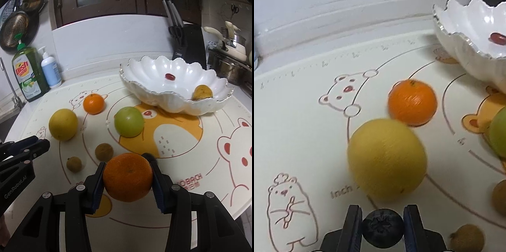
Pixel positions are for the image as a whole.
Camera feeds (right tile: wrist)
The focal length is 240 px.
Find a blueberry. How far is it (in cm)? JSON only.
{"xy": [382, 228], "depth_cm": 11.5}
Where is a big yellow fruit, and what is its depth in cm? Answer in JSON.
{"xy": [387, 159], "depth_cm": 14.4}
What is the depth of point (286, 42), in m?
0.391
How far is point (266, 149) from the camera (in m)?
0.224
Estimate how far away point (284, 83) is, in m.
0.308
